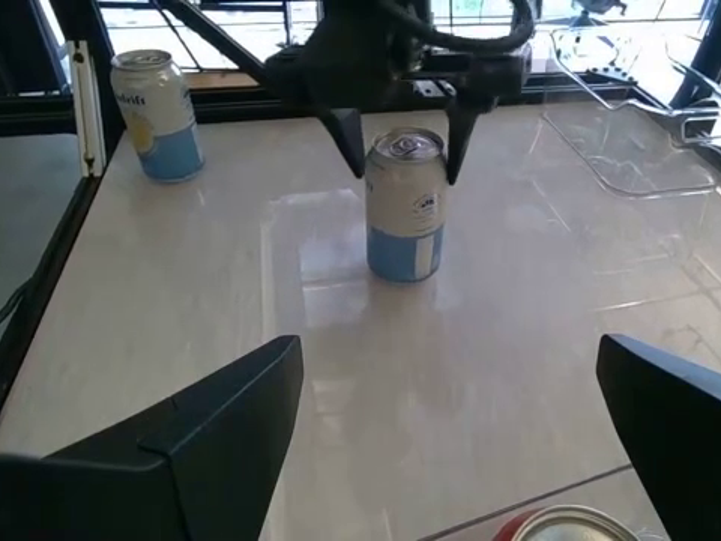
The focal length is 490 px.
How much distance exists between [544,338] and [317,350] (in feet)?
0.593

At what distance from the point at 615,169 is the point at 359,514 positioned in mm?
496

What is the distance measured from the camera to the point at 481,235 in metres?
0.480

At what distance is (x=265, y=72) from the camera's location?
35.1cm

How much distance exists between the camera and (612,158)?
0.584 meters

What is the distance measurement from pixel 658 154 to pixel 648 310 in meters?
0.299

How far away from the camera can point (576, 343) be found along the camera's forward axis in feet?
1.235

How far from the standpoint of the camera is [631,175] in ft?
1.828

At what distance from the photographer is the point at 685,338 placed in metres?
0.374

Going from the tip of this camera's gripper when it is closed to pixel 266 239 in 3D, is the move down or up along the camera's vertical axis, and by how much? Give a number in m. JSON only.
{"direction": "up", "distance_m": 0.048}

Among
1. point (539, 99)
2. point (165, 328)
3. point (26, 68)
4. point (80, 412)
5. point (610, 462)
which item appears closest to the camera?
point (610, 462)

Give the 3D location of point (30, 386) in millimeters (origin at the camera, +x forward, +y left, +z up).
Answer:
(365, 230, -82)

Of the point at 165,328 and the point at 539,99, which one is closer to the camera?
the point at 165,328

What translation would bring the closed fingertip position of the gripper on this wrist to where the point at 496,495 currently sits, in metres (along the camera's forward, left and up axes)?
(0.185, -0.062, -0.120)

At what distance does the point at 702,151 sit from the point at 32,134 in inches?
32.66

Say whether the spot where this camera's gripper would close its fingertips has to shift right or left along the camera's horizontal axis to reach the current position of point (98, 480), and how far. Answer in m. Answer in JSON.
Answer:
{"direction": "left", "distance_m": 0.047}

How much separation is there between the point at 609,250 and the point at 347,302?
0.862ft

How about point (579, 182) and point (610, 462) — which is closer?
point (610, 462)

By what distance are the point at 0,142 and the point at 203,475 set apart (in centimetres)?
72.1

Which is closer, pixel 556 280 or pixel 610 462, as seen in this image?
pixel 610 462

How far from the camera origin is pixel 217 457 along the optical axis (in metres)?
0.072

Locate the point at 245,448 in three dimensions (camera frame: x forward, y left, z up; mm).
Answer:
(81, 18, -29)

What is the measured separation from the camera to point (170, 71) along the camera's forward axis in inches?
19.42

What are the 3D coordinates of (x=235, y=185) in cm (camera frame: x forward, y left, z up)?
(55.1, 13.6, 9.3)

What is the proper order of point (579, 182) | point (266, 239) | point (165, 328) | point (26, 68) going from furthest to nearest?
point (26, 68), point (579, 182), point (266, 239), point (165, 328)

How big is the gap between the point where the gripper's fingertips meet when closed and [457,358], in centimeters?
27.2

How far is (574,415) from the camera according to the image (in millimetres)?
329
